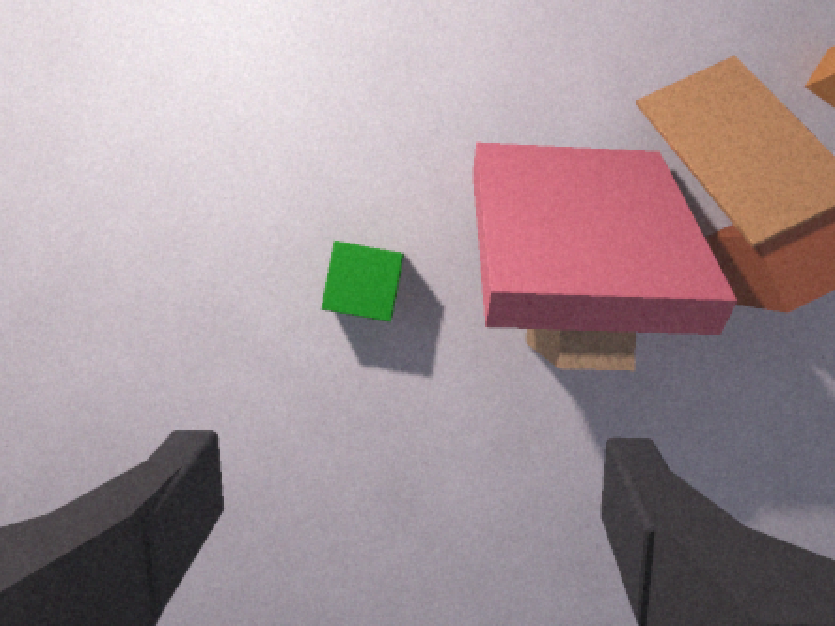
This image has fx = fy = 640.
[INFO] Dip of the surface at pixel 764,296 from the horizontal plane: 90 deg
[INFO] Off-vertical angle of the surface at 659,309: 50 deg
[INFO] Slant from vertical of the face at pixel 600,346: 90 deg
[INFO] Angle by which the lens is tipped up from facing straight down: 5 deg
